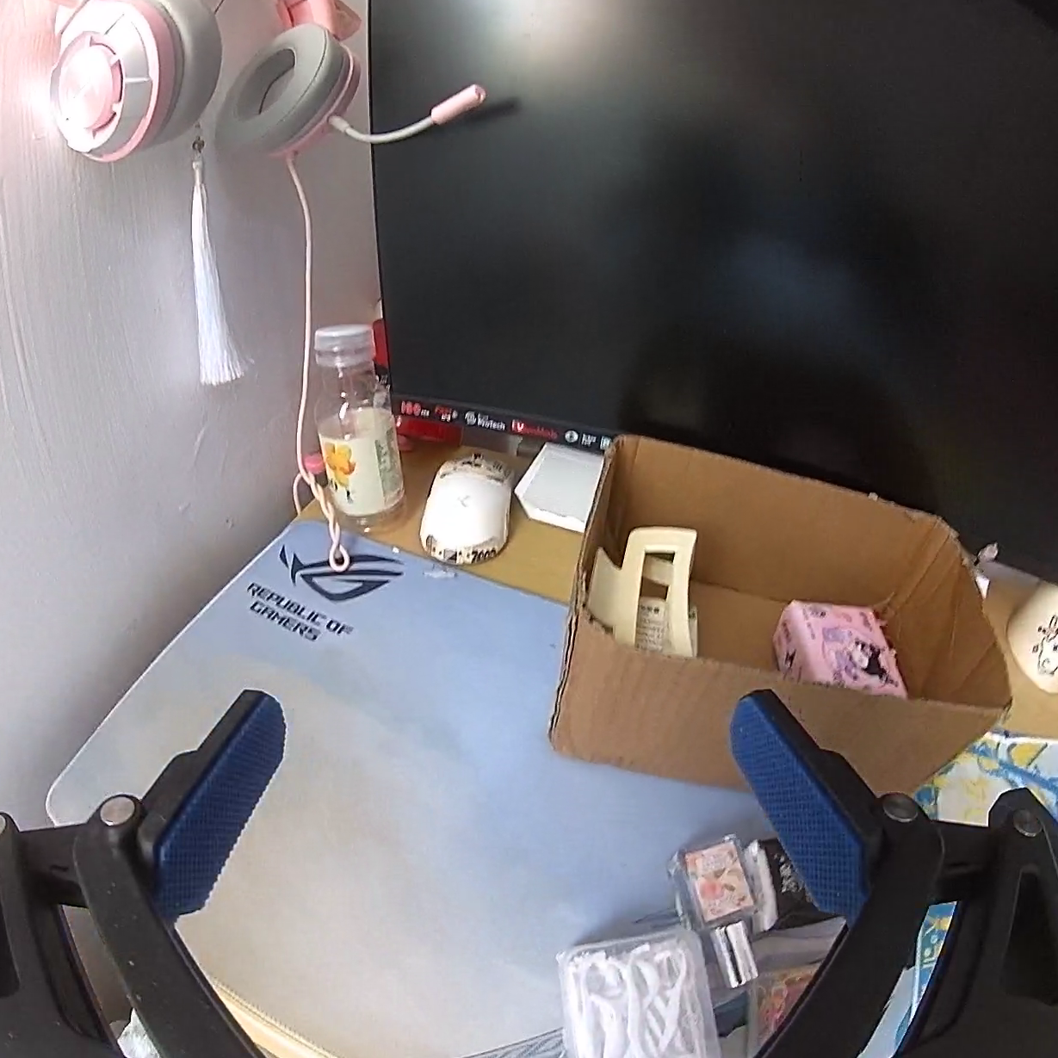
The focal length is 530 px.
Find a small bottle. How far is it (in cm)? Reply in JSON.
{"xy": [355, 423], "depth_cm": 34.5}
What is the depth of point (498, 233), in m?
0.248
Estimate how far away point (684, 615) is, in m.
0.229
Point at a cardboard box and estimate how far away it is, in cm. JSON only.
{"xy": [776, 540], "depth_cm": 31.1}
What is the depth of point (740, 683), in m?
0.180
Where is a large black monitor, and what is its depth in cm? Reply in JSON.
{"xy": [886, 237], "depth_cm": 17.8}
